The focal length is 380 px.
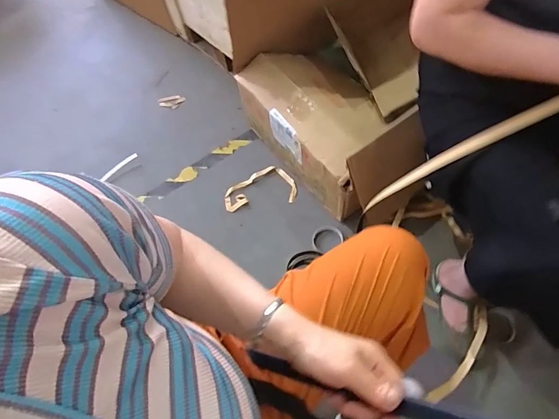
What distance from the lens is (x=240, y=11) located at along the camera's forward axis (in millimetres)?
923

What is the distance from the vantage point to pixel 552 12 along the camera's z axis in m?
0.463

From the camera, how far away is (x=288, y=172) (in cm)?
112.5

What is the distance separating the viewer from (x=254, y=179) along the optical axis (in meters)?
1.121

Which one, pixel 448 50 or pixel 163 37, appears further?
pixel 163 37

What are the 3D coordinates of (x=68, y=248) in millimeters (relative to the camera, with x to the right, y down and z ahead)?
(-105, 20, 202)

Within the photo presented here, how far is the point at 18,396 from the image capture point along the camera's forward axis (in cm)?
18.3

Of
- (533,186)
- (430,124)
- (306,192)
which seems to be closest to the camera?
(533,186)

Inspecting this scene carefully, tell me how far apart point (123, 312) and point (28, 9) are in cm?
198.8

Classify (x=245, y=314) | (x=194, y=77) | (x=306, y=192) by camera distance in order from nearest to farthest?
(x=245, y=314)
(x=306, y=192)
(x=194, y=77)

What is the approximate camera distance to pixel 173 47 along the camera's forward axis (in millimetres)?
1525

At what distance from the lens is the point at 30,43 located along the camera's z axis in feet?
5.583

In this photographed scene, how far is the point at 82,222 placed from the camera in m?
0.212

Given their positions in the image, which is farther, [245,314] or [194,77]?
[194,77]

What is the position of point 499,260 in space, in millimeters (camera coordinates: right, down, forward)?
(350, 81, 576)

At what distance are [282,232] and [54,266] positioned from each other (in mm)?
844

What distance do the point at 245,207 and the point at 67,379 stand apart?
2.917 feet

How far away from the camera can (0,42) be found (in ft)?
5.587

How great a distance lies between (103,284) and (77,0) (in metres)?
1.874

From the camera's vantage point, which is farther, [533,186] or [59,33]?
[59,33]

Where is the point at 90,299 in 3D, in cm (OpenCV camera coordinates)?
(-9.9, 4.7, 21.0)

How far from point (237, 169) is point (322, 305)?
70.2cm

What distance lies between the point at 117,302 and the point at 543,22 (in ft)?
1.966
